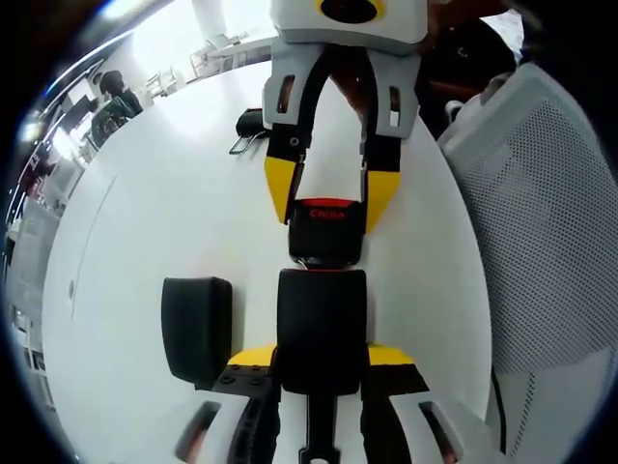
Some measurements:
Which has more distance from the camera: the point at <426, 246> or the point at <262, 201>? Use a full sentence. Comparing the point at <262, 201> with the point at <426, 246>, the object at greater depth is the point at <262, 201>.
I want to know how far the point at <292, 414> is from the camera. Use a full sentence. The camera sees the point at <292, 414> at a depth of 10.3 cm.
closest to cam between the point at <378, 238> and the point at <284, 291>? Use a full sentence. Of the point at <284, 291> and the point at <378, 238>, the one nearer the lens is the point at <284, 291>.
